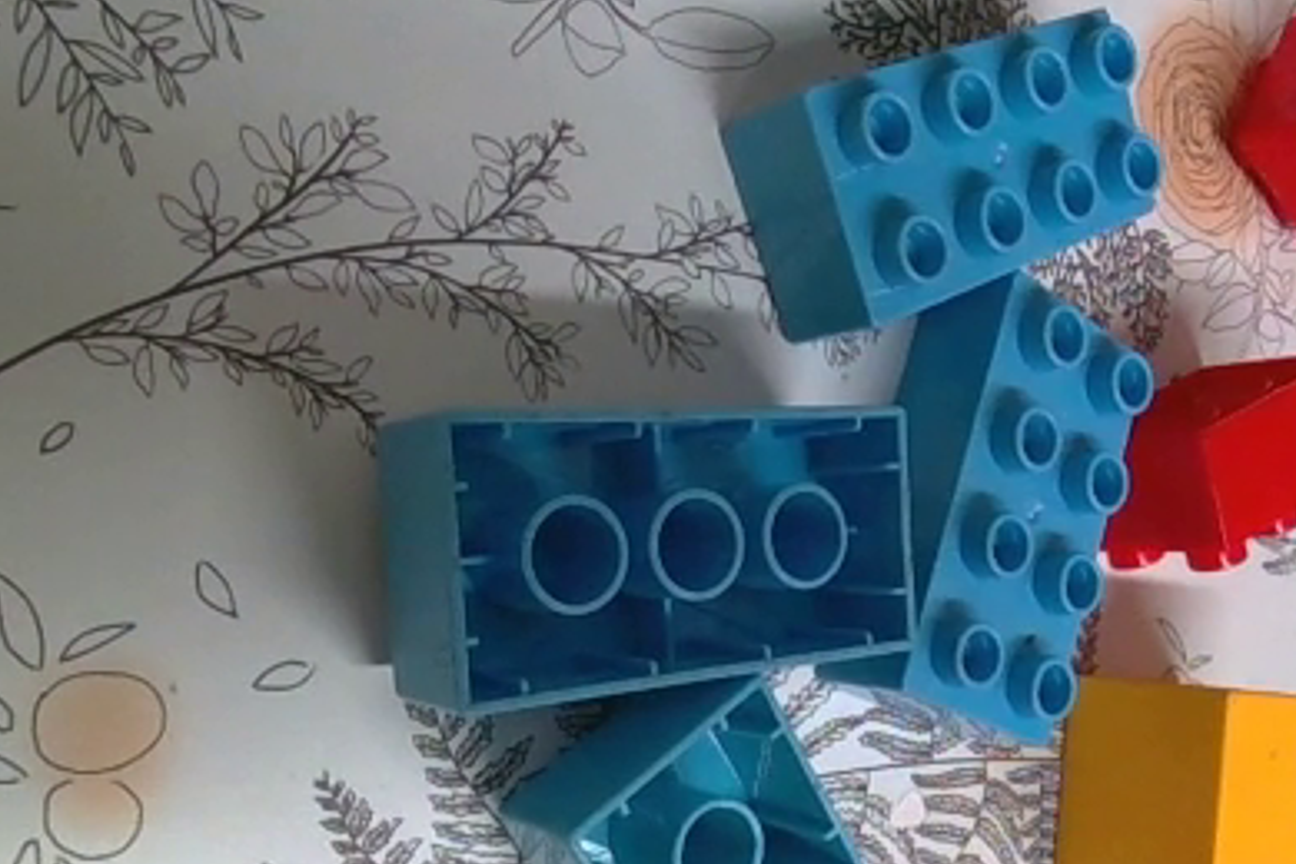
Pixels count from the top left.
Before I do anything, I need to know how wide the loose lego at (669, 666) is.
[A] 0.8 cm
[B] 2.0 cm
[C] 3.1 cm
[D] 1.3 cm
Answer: C
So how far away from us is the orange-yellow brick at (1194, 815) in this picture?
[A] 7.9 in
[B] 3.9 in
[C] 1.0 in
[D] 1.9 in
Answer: A
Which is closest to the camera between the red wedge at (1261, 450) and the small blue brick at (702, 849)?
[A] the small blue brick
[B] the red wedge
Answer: A
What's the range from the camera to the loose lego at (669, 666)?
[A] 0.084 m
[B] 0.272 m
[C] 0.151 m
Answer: C
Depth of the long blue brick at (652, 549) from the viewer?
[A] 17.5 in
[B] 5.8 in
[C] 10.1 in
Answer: B
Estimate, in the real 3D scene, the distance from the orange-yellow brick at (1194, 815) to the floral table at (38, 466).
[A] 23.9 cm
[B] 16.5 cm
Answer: B
